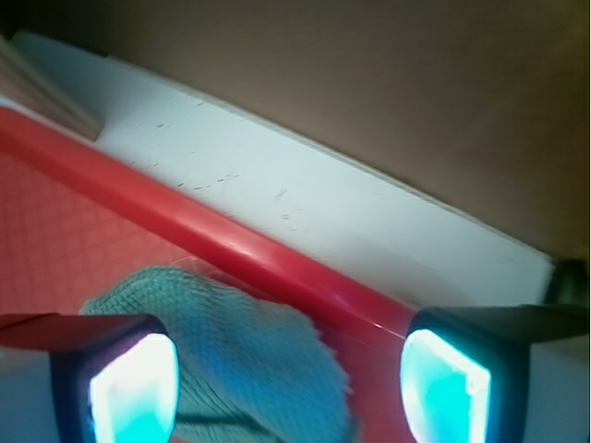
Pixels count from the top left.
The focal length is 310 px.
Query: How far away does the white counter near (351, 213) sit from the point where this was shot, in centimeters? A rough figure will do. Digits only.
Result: 13
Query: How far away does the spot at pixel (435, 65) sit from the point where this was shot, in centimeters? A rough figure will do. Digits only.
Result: 7
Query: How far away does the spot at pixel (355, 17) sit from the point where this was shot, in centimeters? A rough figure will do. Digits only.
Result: 7
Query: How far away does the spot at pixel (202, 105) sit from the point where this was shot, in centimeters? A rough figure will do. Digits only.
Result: 14
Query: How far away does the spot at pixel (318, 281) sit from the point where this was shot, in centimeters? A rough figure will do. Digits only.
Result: 11
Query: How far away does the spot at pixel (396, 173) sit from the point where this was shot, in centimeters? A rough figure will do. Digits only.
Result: 13
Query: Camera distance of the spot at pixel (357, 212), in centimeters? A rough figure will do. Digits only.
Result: 13
